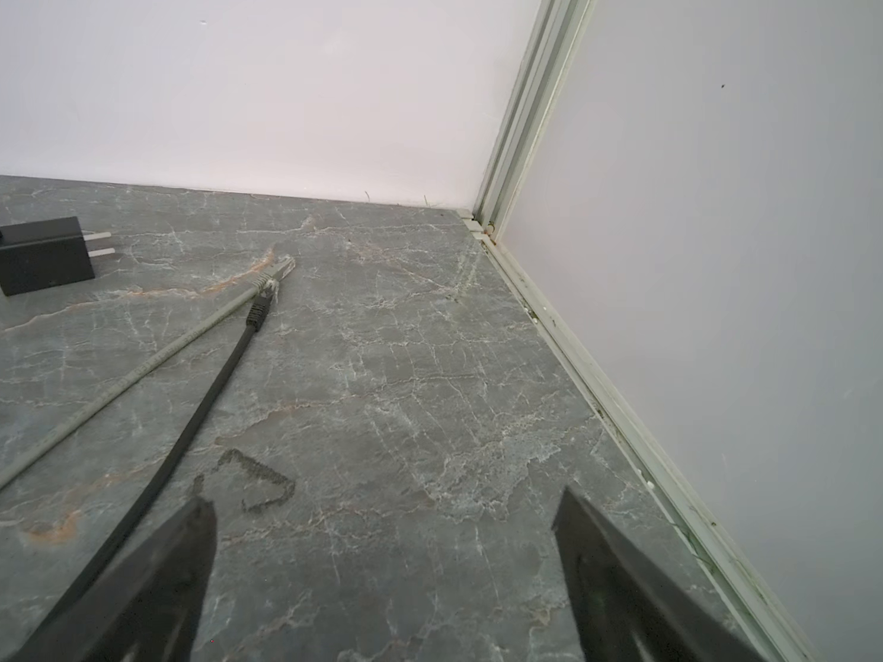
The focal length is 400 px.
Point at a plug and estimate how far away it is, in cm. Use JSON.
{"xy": [38, 253], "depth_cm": 25.1}
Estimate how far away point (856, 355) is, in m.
0.22
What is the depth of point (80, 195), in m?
0.35
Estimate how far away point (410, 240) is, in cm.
40.6
